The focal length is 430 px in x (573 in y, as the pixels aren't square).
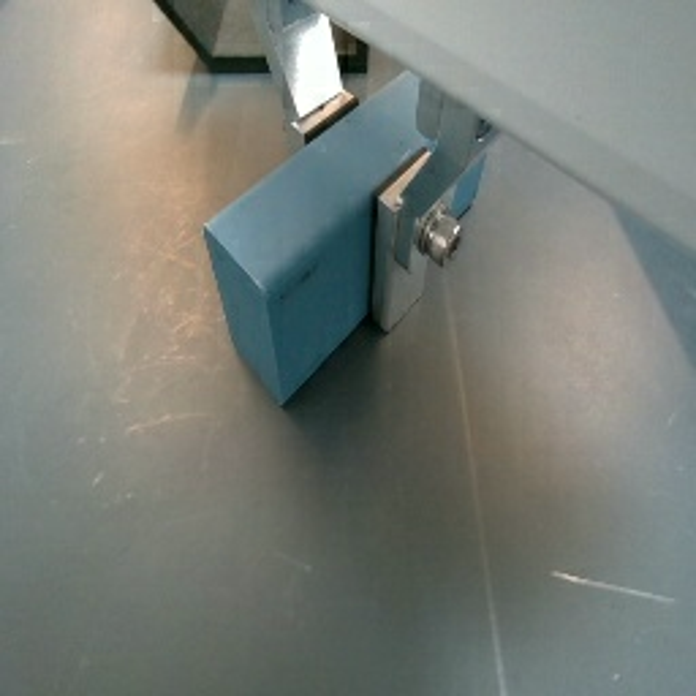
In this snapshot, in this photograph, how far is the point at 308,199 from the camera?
0.409 ft

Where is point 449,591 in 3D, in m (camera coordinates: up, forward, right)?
(-0.046, 0.105, 0.027)

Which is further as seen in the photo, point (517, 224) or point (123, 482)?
point (517, 224)

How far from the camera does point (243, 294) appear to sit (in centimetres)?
12.1

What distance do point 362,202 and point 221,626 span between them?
9.4cm

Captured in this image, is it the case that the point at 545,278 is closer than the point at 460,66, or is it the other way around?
the point at 460,66

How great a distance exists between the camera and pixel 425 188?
0.117 m

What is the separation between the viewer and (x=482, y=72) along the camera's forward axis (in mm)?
66

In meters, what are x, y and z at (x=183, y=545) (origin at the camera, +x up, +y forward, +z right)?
(-0.039, 0.110, -0.041)

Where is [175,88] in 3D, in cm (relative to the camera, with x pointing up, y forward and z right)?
(9.6, 20.6, -8.1)

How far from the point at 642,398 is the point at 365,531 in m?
0.092

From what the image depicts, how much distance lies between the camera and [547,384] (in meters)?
0.132

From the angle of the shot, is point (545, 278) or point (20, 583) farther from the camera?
point (545, 278)

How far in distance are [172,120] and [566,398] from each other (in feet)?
0.605

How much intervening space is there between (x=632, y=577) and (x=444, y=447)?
0.052m

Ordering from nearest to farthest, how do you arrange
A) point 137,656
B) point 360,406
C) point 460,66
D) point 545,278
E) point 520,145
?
point 460,66
point 137,656
point 360,406
point 545,278
point 520,145

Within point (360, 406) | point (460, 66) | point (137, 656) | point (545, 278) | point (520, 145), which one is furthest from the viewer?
point (520, 145)

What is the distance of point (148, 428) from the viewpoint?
0.125m

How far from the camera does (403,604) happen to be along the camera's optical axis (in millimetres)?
104

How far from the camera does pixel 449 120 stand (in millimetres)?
103

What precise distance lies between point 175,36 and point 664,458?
26.1 centimetres

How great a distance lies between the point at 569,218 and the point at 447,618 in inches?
4.91

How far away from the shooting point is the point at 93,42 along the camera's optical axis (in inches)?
8.94
